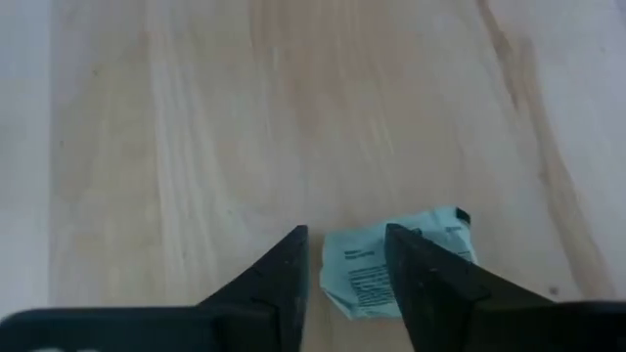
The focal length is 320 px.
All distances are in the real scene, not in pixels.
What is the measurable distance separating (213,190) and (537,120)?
12.0cm

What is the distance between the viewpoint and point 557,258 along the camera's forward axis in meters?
0.102

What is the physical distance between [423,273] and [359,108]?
0.066m

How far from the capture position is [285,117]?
12.1 centimetres

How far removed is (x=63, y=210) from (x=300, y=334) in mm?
106

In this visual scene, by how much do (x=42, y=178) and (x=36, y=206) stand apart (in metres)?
0.012

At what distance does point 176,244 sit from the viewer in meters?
0.116

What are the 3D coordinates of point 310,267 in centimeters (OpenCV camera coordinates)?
(-0.2, 3.1, 11.0)

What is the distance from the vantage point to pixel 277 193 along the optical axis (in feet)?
0.381

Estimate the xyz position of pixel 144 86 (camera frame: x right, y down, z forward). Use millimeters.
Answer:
(-71, -38, 130)

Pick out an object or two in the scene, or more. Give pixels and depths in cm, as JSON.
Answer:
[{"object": "pale green Stevia sachet", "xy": [364, 273], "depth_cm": 10.6}]

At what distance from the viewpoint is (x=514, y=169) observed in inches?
4.29

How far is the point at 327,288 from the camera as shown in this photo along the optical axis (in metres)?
0.106

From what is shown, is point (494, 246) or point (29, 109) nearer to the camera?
point (494, 246)

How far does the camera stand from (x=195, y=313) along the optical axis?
35 mm

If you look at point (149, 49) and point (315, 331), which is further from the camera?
point (149, 49)

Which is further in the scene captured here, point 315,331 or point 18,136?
point 18,136

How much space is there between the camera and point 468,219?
10.3cm
